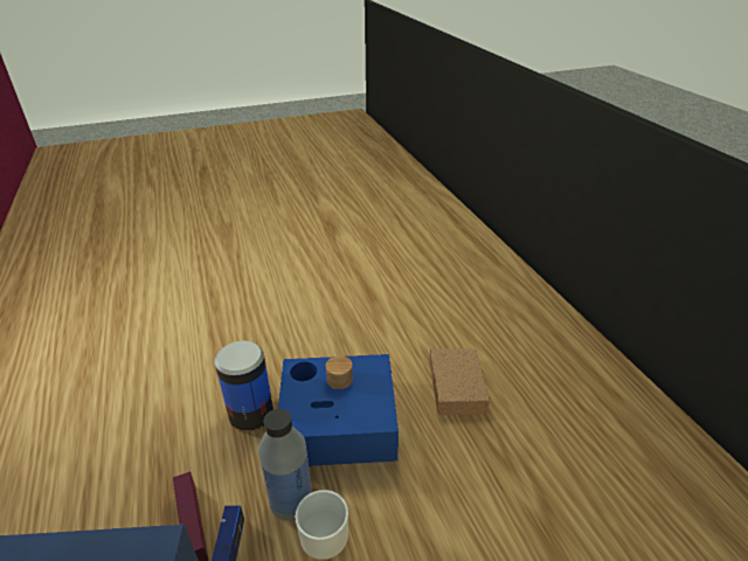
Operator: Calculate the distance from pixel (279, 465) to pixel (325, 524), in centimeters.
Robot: 11.5
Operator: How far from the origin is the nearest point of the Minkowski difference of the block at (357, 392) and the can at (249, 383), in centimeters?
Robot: 1.6
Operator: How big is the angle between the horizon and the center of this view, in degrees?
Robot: 36
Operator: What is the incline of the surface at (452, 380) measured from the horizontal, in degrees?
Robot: 0
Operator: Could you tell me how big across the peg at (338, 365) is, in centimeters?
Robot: 3.7
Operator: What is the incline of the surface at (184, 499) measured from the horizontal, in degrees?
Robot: 0
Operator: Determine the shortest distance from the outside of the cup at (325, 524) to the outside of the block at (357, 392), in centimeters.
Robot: 6.8
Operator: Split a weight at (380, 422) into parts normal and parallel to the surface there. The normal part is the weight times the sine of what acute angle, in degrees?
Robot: 90
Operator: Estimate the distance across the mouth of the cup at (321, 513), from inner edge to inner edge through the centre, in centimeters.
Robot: 5.6
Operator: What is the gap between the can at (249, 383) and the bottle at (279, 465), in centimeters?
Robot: 9.9
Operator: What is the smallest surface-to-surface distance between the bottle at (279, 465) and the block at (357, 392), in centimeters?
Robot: 2.2
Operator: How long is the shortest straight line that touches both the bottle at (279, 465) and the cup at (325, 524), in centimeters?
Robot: 0.7
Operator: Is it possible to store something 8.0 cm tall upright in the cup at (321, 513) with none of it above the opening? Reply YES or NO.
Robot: NO.
